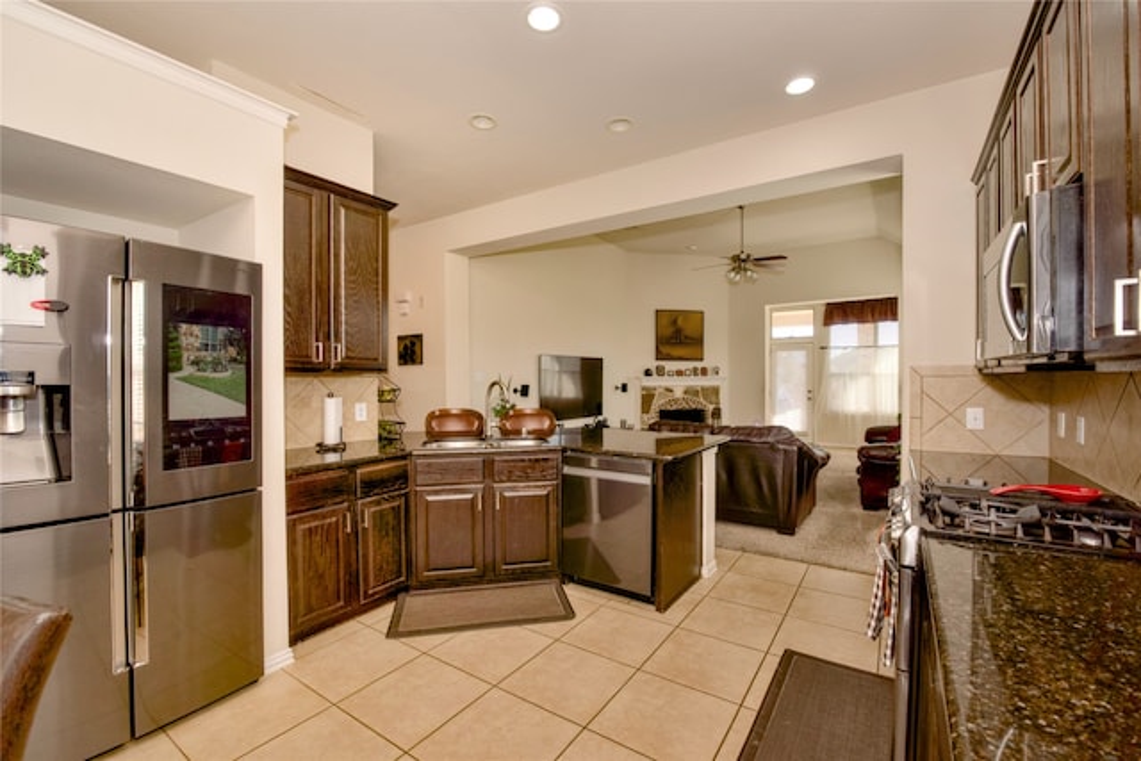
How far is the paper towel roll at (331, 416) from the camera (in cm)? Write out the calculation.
Opposite edges: (331, 393), (331, 446)
True size ≈ 31.9 cm
Size in the image = 446 - 393 = 53 px
Focal length ≈ 490 px
Depth = focal length * true size / size in the image = 490 * 31.9 / 53 = 294.9 cm
